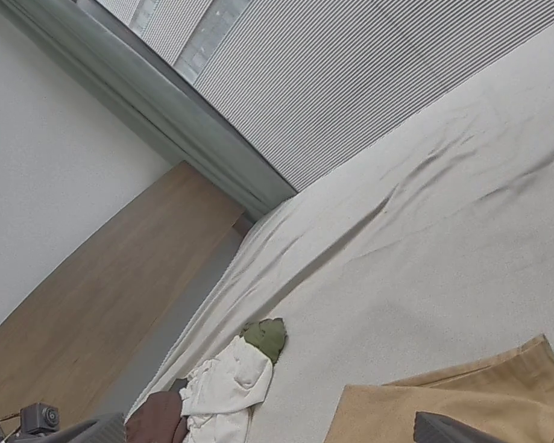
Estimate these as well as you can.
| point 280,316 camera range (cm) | 59 |
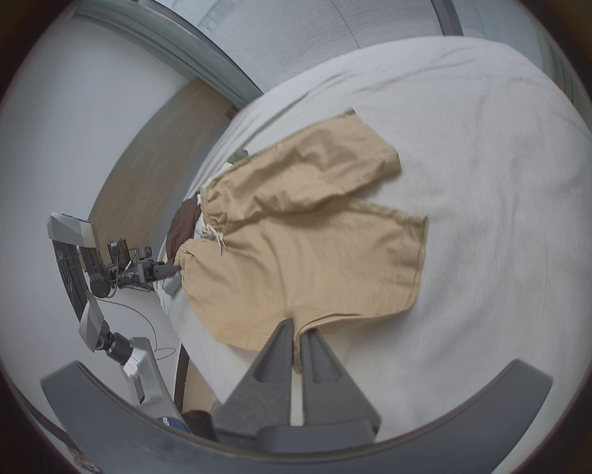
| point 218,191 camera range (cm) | 40 |
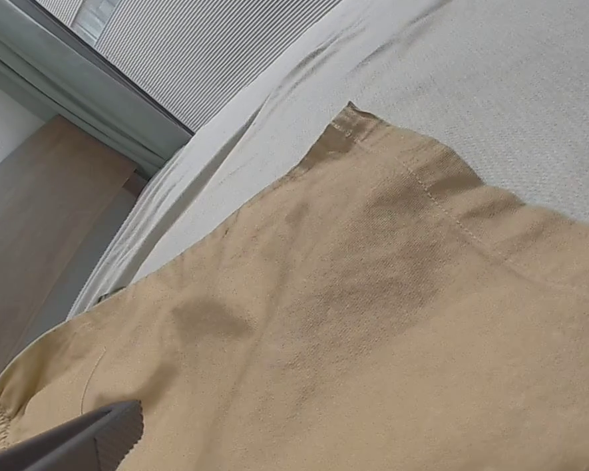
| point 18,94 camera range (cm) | 107 |
